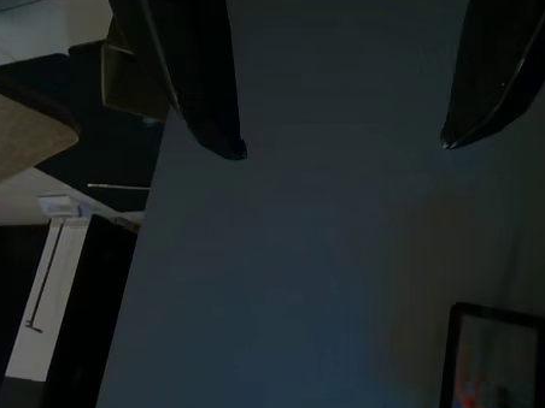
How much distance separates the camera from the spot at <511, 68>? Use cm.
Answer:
7.9 cm
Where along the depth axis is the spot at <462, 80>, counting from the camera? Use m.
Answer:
0.096 m
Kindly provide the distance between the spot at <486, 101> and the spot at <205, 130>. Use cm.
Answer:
5.3 cm
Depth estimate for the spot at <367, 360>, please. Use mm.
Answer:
489 mm
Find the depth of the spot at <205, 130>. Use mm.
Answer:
96 mm
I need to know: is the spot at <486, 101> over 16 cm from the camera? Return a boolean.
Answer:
false
